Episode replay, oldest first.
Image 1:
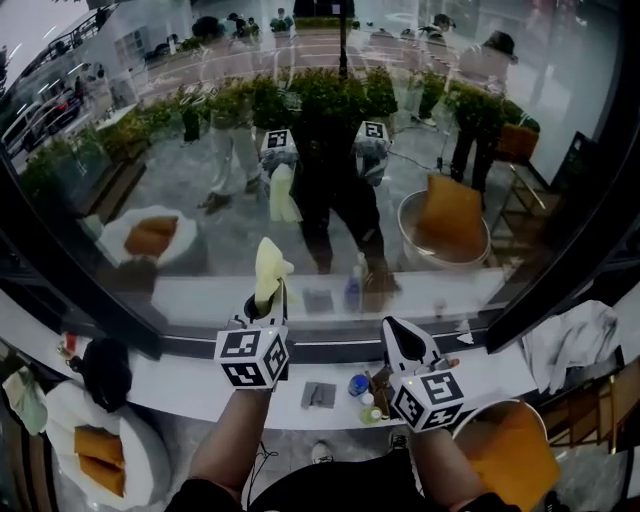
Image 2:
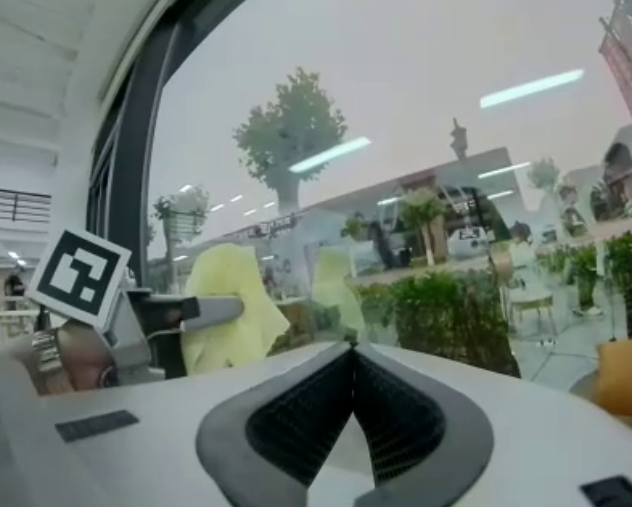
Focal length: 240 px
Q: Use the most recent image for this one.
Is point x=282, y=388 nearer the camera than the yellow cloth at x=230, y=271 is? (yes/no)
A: yes
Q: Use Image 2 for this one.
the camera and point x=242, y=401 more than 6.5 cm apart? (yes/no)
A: yes
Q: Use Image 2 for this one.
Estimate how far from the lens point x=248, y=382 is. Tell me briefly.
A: The depth is 16.5 cm.
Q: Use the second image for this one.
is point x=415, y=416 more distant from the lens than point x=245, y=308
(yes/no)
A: no
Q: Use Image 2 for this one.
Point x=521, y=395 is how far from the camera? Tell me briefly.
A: Point x=521, y=395 sits about 12.4 cm away.
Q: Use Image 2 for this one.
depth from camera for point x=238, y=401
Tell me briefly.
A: Approximately 15.6 cm.
